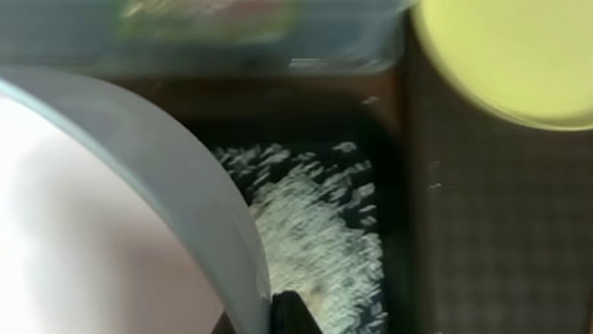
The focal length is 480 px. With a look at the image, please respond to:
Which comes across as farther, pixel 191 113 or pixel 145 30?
pixel 191 113

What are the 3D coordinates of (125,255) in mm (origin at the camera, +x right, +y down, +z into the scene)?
(-47, 24, 127)

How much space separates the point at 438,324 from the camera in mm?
308

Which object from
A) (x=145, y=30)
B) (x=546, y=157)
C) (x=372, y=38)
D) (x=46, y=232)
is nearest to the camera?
(x=46, y=232)

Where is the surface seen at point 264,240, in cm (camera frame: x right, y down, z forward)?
(-2.2, 4.8, 31.0)

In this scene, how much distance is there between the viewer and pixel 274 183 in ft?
1.053

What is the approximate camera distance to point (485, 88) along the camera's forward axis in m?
0.343

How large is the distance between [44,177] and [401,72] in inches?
10.85

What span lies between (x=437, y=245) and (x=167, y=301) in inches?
9.10

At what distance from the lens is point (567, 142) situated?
1.123 feet

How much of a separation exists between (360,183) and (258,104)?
8.9cm

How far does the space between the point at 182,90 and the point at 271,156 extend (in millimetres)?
80

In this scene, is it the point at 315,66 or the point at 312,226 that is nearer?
the point at 312,226

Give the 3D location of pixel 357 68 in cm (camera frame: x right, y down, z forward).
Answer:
(4.3, -7.1, 34.4)

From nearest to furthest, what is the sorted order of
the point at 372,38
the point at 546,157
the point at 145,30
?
1. the point at 145,30
2. the point at 372,38
3. the point at 546,157

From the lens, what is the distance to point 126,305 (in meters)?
0.129

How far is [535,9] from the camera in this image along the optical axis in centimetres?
36.4

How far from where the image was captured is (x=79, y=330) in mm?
131

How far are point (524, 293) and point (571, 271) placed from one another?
0.035 meters

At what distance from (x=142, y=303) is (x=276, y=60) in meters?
0.242

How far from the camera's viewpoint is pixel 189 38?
1.018ft

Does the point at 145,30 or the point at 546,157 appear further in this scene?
the point at 546,157

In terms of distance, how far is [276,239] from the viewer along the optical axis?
31.1cm
